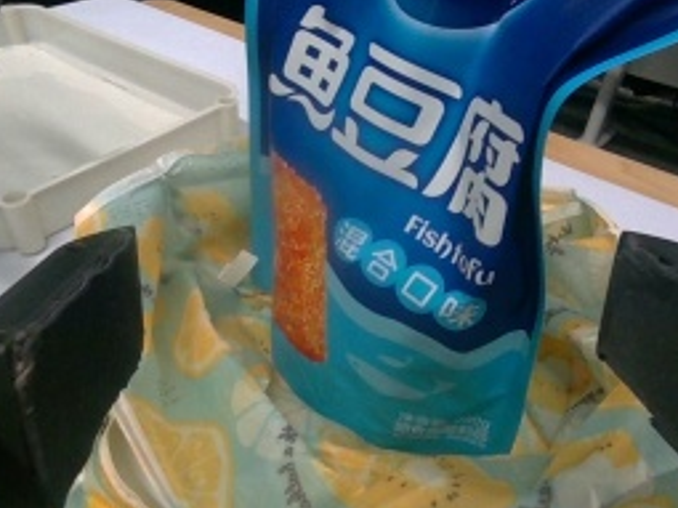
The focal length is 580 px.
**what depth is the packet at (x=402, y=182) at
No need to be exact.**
It's 0.18 meters away.

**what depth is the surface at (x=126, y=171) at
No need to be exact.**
It's 0.36 meters away.

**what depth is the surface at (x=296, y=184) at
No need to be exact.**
It's 0.22 meters away.

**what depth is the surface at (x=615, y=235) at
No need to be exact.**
It's 0.28 meters away.

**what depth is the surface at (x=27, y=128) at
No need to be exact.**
It's 0.44 meters away.

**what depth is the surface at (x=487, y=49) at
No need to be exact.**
It's 0.16 meters away.

